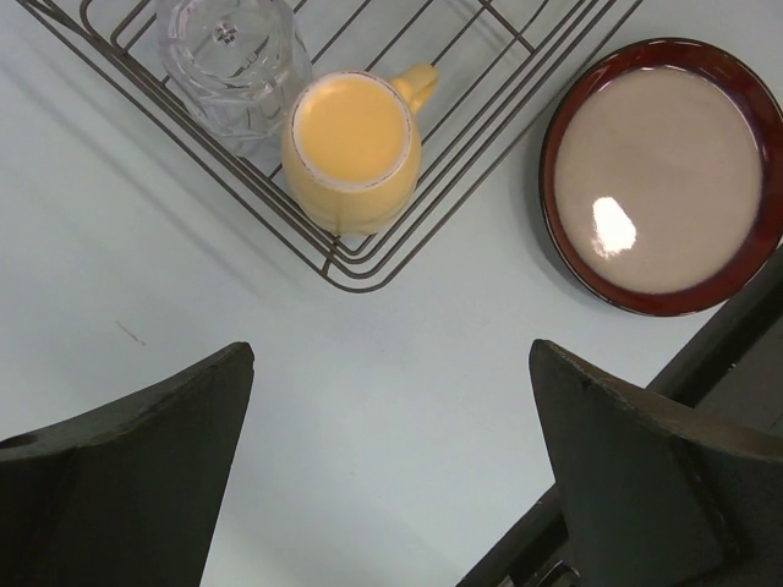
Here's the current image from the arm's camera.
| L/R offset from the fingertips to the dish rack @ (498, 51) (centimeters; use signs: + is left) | -7.8 |
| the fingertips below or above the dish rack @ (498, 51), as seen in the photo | below |
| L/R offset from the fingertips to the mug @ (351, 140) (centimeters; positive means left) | 1.8 |
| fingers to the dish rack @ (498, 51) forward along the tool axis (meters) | 0.276 |
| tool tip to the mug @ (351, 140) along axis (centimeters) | 11.2 |
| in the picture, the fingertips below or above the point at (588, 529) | above |
